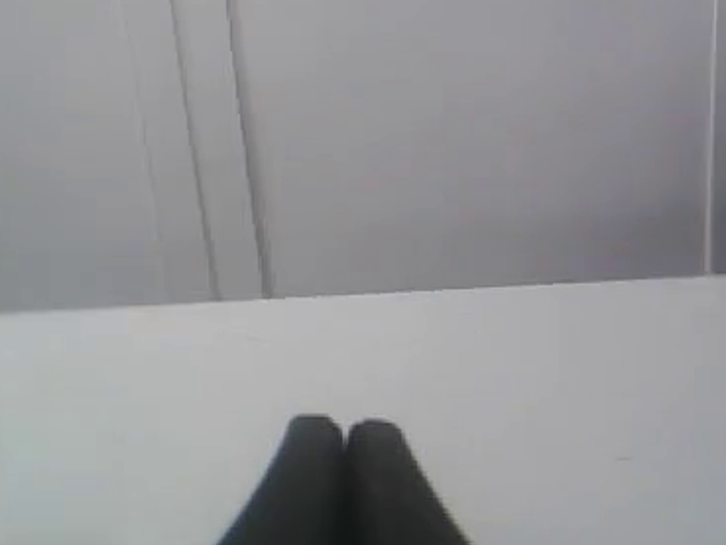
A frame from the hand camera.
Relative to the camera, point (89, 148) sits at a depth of 118.0 centimetres.
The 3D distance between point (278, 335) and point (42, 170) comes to 59.9 centimetres.
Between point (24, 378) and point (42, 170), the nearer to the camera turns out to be point (24, 378).
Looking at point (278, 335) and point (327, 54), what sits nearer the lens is point (278, 335).
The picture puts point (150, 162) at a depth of 118.1 centimetres.
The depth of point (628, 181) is 116.9 centimetres.
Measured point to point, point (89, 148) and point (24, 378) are 54.1 centimetres apart.
